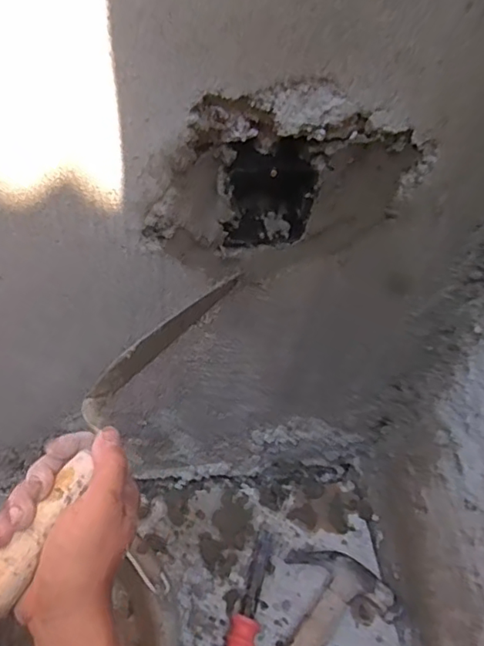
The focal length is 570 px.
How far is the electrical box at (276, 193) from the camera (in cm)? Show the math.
Edges: (281, 138), (281, 243)
True span ≈ 8.5 cm
Span in the image = 243 − 138 = 105 px
Depth = focal length × true span ÷ span in the image = 570 × 8.5 ÷ 105 = 46.1 cm
